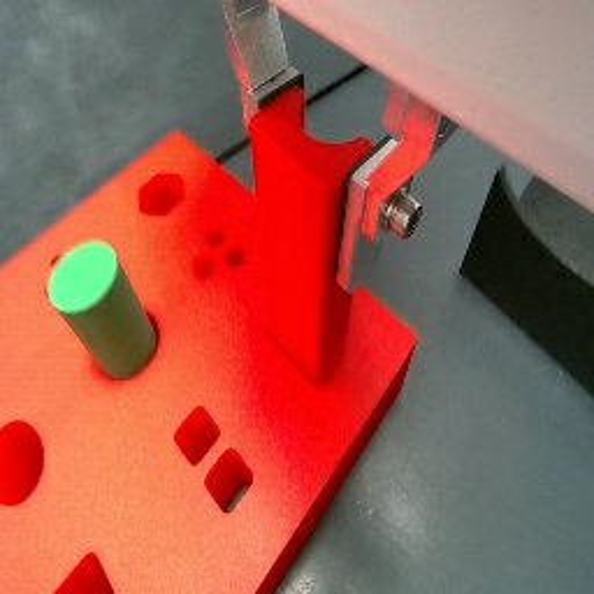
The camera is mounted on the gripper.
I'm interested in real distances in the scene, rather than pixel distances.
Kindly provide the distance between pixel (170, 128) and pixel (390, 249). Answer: 21.2 centimetres
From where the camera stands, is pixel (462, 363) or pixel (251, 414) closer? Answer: Pixel (251, 414)
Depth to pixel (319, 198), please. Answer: 11.5 centimetres
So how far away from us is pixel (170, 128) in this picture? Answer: 32.8 centimetres
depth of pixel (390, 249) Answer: 29.9 centimetres
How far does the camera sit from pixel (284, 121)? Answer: 12.6 centimetres
